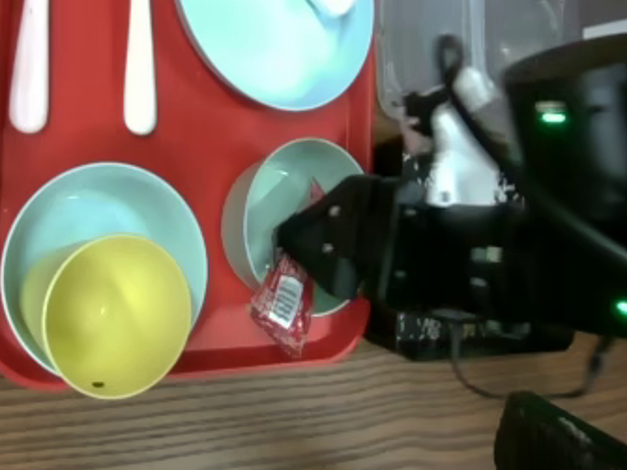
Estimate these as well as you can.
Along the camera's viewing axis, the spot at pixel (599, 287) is 26.6 cm out.
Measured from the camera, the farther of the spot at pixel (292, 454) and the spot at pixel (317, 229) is the spot at pixel (292, 454).
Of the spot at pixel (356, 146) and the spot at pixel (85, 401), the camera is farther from the spot at pixel (356, 146).
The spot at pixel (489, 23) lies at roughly 62.3 cm from the camera.
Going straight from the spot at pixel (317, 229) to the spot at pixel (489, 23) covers 37.6 cm.
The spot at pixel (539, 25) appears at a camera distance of 68.5 cm.
